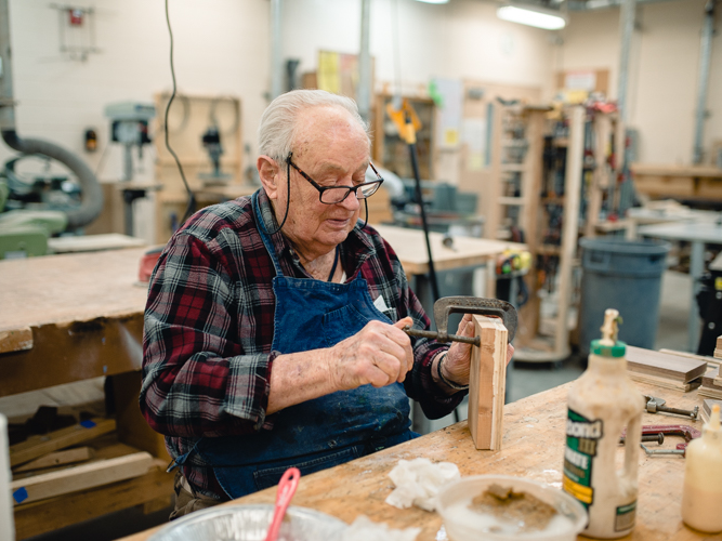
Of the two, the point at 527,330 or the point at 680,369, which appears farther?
the point at 527,330

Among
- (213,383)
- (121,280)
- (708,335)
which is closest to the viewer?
(213,383)

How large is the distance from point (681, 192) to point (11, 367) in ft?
29.1

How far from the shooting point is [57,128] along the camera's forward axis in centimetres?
539

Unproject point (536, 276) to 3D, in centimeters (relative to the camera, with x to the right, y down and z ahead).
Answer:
(125, 4, 436)

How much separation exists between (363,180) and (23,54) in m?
4.96

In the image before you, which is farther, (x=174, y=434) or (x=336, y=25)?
(x=336, y=25)

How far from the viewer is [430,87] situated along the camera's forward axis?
8.21 m

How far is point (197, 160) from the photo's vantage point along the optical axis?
6.01 metres

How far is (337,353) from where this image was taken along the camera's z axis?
112 centimetres

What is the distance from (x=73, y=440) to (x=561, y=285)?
10.4 feet

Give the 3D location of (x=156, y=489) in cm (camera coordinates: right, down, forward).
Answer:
(-73, 78, 216)

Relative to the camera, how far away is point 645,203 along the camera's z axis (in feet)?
30.1

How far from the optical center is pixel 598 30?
9.75m

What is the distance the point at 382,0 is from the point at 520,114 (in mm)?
4311

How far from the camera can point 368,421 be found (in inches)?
52.1

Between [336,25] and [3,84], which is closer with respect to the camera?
[3,84]

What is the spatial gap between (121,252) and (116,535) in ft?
4.01

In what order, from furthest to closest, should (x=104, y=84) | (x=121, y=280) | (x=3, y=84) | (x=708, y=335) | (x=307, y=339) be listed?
(x=104, y=84) → (x=3, y=84) → (x=708, y=335) → (x=121, y=280) → (x=307, y=339)

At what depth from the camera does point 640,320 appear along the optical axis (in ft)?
12.6

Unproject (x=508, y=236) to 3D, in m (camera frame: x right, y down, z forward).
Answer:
(1.06, -0.25, 4.40)

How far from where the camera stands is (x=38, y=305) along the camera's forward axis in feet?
5.98

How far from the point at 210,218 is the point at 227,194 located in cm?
409
